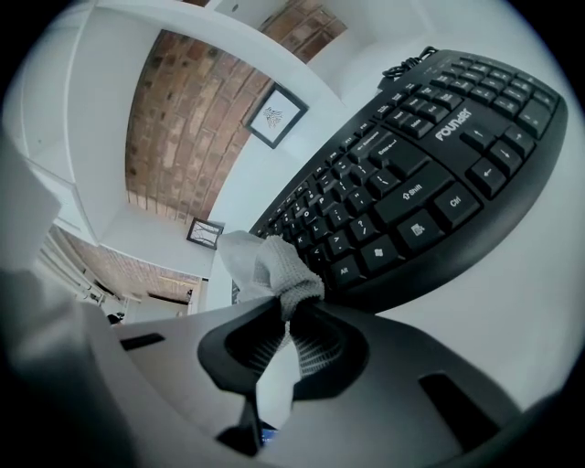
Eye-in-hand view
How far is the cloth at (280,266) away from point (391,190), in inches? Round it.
~4 inches
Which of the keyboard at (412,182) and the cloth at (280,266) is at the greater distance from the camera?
the cloth
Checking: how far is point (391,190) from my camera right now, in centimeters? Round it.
It's roughly 7 centimeters from the lens.
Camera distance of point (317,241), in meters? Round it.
0.11 meters, roughly.
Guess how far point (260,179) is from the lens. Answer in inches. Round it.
15 inches or so.
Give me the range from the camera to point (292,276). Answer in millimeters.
Somewhere near 98 millimeters.
